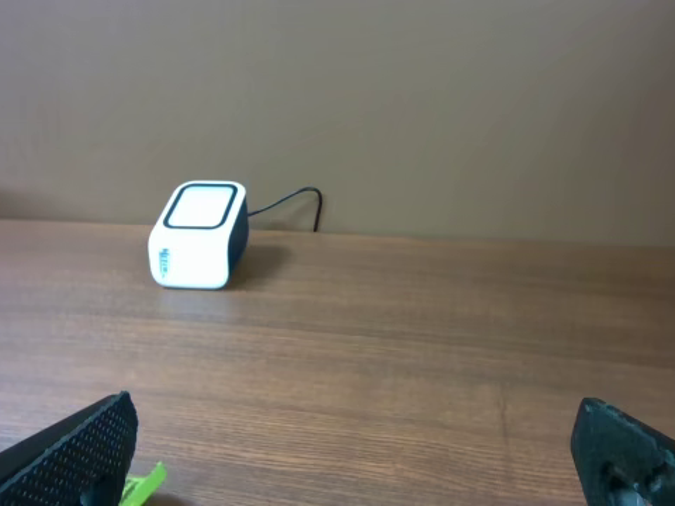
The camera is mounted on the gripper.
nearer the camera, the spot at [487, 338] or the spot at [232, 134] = The spot at [487, 338].
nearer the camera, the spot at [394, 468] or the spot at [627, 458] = The spot at [627, 458].
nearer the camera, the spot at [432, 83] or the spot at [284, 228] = The spot at [432, 83].
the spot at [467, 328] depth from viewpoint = 42.8 centimetres.
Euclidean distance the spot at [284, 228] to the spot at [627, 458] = 60.1 centimetres.
